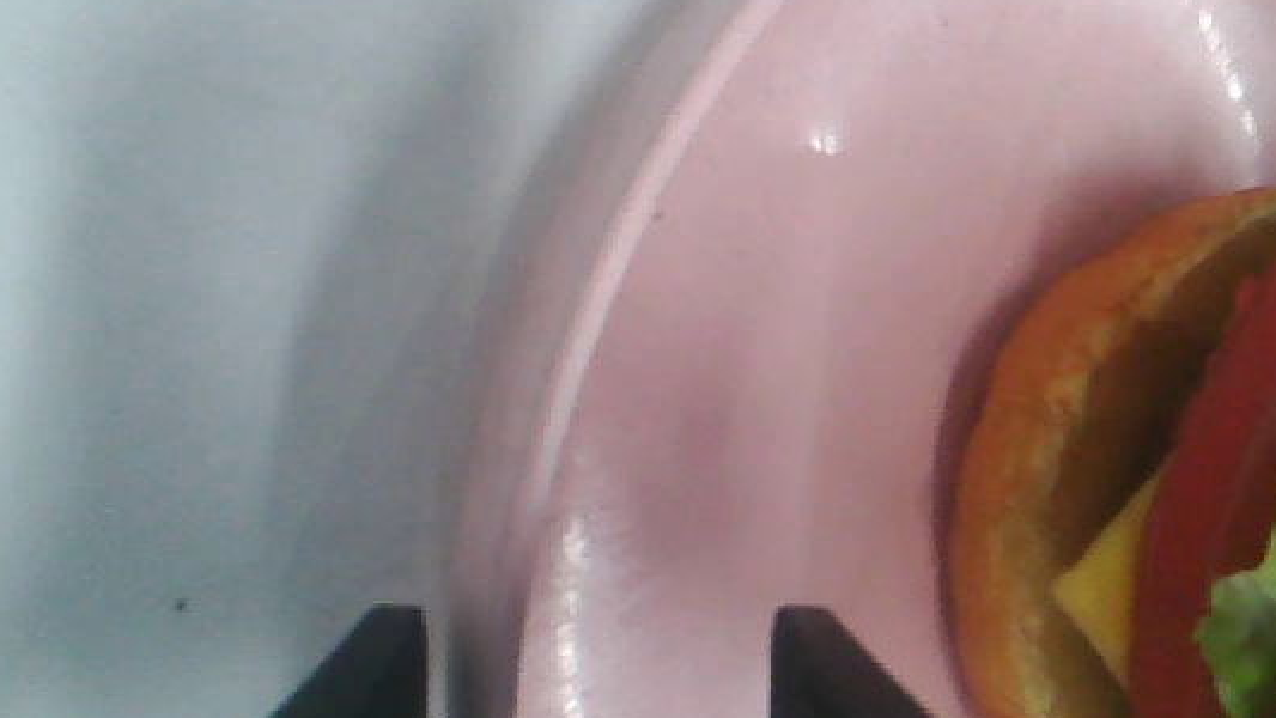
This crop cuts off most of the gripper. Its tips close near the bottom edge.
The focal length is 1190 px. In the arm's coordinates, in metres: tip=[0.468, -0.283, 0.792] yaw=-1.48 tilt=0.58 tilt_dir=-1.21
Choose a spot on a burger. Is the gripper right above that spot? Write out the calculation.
Burger: at (1179, 594)
Where the gripper would land: (491, 609)
Offset right in the image: about 0.070 m
Offset up in the image: about 0.002 m
Image right, in the arm's axes = (cos(yaw), sin(yaw)) = (cos(-1.48), sin(-1.48)) = (0.091, -0.996)
Image up, in the arm's axes = (-sin(yaw), cos(yaw)) = (0.996, 0.091)
Move = offset right * image right + offset up * image up = 0.070 * (0.091, -0.996) + 0.002 * (0.996, 0.091) = (0.008, -0.070) m
New position = tip + move = (0.468, -0.283) + (0.008, -0.070) = (0.476, -0.353) m
Distance to move = sqrt(0.008^2 + (-0.070)^2) = 0.070 m
Lined up (within 0.02 m)? 0.070 >= 0.02, so no
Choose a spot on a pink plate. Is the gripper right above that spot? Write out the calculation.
Pink plate: at (843, 211)
Where the gripper would land: (491, 609)
Offset right in the image: about 0.056 m
Offset up in the image: about 0.044 m
Image right, in the arm's axes = (cos(yaw), sin(yaw)) = (cos(-1.48), sin(-1.48)) = (0.091, -0.996)
Image up, in the arm's axes = (-sin(yaw), cos(yaw)) = (0.996, 0.091)
Move = offset right * image right + offset up * image up = 0.056 * (0.091, -0.996) + 0.044 * (0.996, 0.091) = (0.049, -0.052) m
New position = tip + move = (0.468, -0.283) + (0.049, -0.052) = (0.517, -0.335) m
Distance to move = sqrt(0.049^2 + (-0.052)^2) = 0.071 m
Lined up (within 0.02 m)? 0.071 >= 0.02, so no
